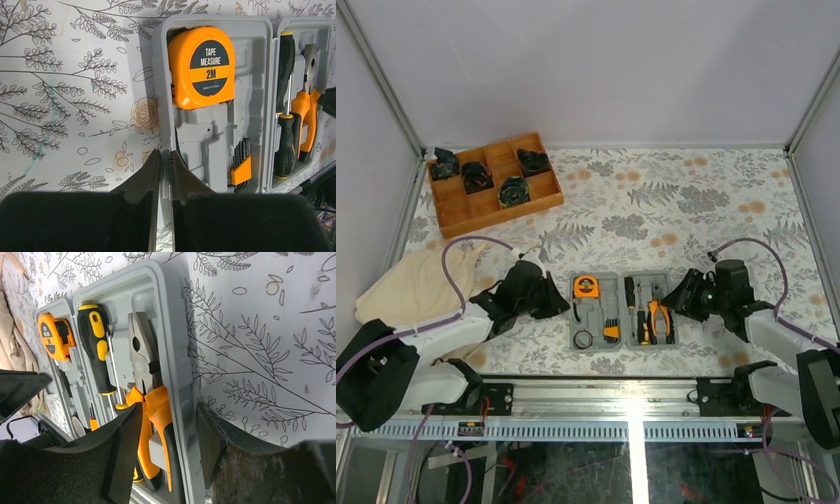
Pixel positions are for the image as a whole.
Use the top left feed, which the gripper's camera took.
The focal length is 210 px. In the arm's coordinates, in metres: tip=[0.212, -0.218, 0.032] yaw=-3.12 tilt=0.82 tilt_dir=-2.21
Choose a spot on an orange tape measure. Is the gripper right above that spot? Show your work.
Orange tape measure: pixel (202, 65)
Going straight down, the gripper lands at: (147, 144)
Error right in the picture: about 0.029 m
Error up in the picture: about 0.062 m
Picture right, in the arm's axes = (cos(yaw), sin(yaw)) = (cos(-3.12), sin(-3.12)) = (-1.000, -0.022)
Picture up, in the arm's axes = (-sin(yaw), cos(yaw)) = (0.022, -1.000)
Move = error right * picture right + error up * picture up = 0.029 * (-1.000, -0.022) + 0.062 * (0.022, -1.000) = (-0.028, -0.063) m
Target = tip + move = (0.212, -0.218) + (-0.028, -0.063) = (0.184, -0.281) m
Length of the move = sqrt((-0.028)^2 + (-0.063)^2) = 0.069 m
Lined up (within 0.02 m)? 0.069 >= 0.02, so no
